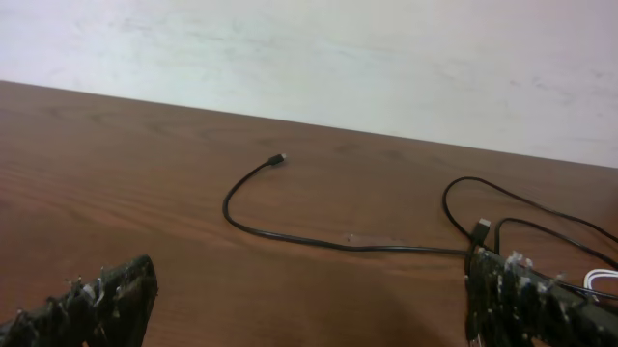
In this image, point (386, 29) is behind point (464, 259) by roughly 16.6 cm.
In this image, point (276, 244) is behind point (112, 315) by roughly 26.1 cm.
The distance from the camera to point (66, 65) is 61.2 cm.
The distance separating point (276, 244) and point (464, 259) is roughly 20.6 cm.
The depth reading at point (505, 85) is 53.2 cm.
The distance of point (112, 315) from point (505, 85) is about 62.8 cm.
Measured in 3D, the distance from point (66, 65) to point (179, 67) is 23.8 cm.
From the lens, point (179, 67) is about 58.4 cm away.
